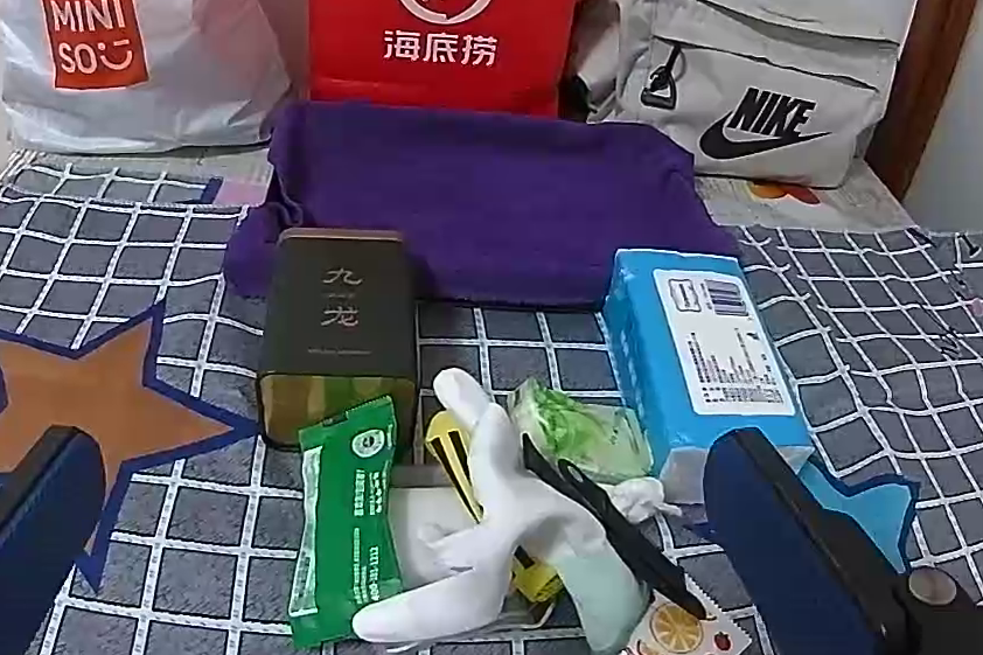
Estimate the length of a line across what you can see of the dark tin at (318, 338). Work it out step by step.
Real size ~ 7.9 cm
Opposite edges: (261, 337), (417, 341)
Apparent size = sqrt((417 - 261)**2 + (341 - 337)**2) = 156 px
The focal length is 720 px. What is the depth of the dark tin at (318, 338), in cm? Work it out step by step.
Depth = focal length * real size / apparent size = 720 * 7.9 / 156 = 36.5 cm
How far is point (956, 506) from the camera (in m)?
0.34
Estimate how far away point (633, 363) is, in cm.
39.9
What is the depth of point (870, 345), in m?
0.46
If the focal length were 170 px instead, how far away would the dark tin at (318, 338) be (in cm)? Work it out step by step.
Depth = focal length * real size / apparent size = 170 * 7.9 / 156 = 8.6 cm
